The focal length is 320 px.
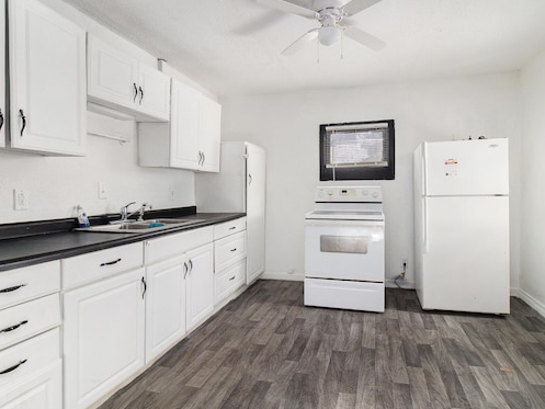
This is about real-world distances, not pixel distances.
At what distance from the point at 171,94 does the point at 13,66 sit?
1.27 m

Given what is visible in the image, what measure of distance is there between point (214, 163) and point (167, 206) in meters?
0.67

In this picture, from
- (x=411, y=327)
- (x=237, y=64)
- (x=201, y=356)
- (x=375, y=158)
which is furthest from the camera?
(x=375, y=158)

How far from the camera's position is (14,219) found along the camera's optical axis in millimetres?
1948

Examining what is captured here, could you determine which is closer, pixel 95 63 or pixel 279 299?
pixel 95 63

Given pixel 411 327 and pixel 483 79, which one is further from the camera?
pixel 483 79

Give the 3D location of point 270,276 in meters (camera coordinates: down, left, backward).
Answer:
(0.94, 0.02, -4.18)

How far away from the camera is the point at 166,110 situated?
2.75m

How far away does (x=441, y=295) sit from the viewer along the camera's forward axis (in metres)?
2.91

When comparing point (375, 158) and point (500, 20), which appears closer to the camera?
point (500, 20)

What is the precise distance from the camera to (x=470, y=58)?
2981 millimetres

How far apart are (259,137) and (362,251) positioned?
2.06m

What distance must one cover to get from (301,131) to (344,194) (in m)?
1.01

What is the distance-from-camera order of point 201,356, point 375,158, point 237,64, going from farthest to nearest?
1. point 375,158
2. point 237,64
3. point 201,356

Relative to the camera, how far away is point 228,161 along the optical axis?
3660mm

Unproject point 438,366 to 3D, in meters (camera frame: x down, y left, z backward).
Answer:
(1.07, -1.09, -2.03)

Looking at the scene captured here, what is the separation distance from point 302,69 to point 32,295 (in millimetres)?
2921

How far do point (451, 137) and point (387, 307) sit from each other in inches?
79.8

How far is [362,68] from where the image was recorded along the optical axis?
3.26m

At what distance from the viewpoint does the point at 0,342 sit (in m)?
1.28

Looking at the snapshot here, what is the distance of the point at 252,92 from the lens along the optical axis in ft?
13.5

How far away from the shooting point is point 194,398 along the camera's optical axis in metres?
1.81

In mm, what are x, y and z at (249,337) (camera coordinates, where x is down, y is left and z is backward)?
(1050, 175, -2551)
